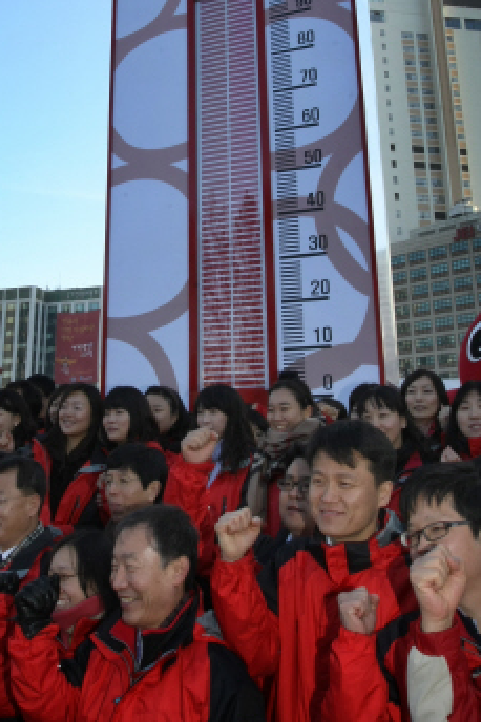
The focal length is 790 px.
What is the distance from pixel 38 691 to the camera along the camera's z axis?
2.04 m

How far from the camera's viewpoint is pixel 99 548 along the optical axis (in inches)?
94.7

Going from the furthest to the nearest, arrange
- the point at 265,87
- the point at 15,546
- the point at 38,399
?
the point at 265,87 > the point at 38,399 > the point at 15,546

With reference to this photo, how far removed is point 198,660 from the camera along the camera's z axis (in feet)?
6.64

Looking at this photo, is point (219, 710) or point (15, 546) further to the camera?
point (15, 546)

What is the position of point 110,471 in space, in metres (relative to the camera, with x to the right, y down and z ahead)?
(-0.49, 0.40, 2.98)

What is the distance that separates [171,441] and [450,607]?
2.82 metres

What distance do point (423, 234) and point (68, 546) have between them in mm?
63446

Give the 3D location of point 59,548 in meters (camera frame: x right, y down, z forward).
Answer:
(-0.53, 0.55, 2.38)

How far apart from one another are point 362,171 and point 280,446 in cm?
298

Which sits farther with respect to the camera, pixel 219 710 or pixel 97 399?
pixel 97 399

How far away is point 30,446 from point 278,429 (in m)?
1.20

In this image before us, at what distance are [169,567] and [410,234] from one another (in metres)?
65.2

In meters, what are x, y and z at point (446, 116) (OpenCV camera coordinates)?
(18.39, -21.88, 69.89)

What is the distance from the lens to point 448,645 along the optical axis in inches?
64.6

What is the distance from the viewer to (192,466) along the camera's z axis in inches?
111

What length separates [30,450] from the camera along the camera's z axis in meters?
3.74

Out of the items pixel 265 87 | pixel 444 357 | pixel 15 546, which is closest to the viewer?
pixel 15 546

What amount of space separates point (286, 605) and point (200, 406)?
141 centimetres

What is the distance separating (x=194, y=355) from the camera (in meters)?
6.13

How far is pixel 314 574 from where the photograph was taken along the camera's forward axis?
7.20 ft

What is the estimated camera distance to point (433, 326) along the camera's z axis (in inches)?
2402

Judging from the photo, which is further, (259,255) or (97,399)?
(259,255)
